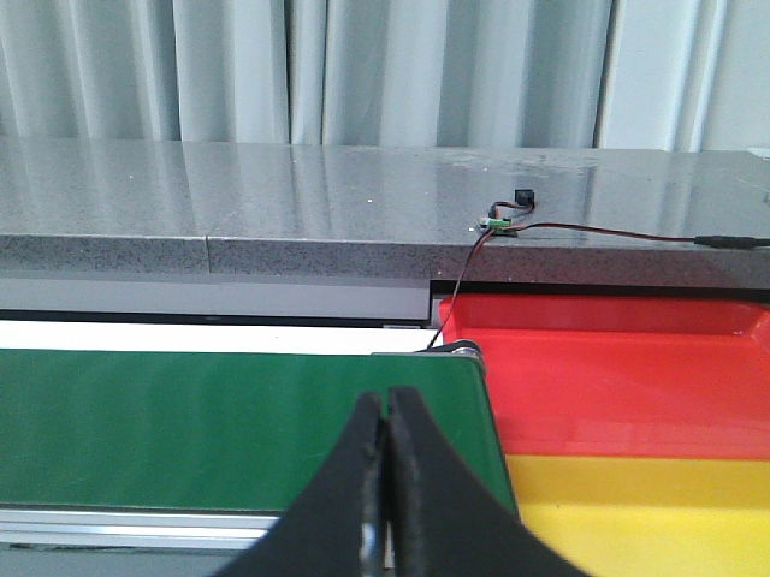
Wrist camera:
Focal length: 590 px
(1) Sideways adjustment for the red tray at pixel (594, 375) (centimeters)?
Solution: 18.2 cm right
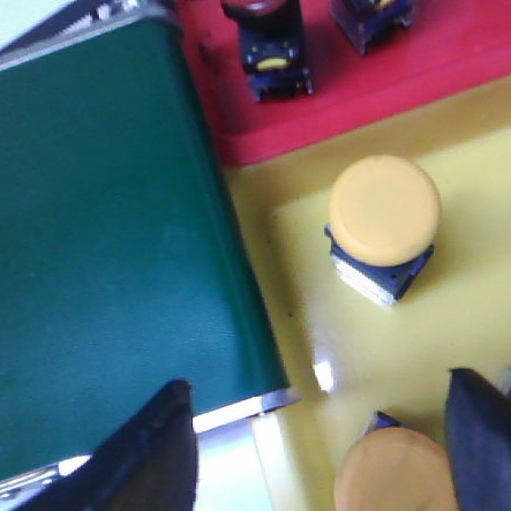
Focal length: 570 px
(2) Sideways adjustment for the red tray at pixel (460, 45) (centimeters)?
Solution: 6.7 cm right
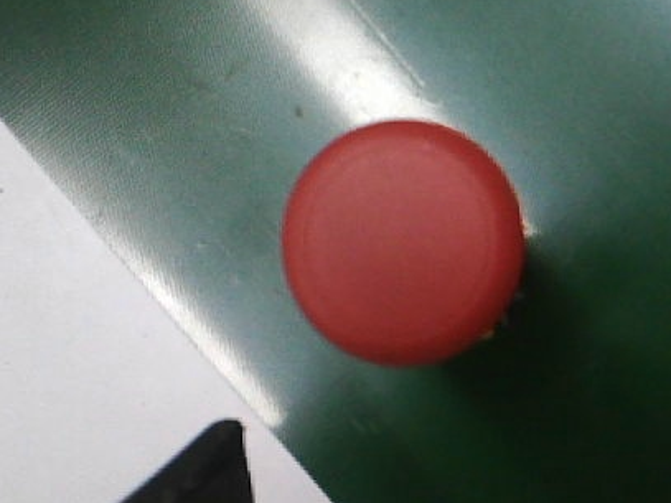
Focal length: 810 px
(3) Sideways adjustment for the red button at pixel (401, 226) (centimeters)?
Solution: 1.0 cm left
